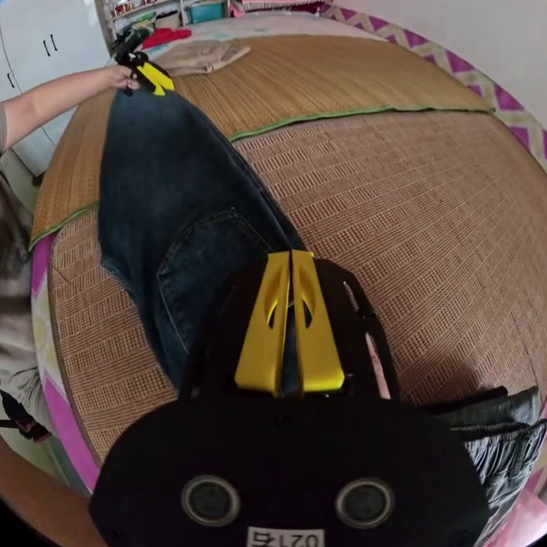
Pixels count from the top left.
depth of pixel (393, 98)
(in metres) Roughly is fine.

About 0.65 metres from the camera.

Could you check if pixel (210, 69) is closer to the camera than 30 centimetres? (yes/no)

No.

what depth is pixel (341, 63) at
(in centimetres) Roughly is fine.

It's roughly 77 centimetres from the lens.

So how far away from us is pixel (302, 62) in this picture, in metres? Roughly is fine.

0.76 metres.

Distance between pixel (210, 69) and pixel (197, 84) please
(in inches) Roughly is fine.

Looks like 6 inches.

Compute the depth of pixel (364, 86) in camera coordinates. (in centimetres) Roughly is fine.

Roughly 67 centimetres from the viewpoint.

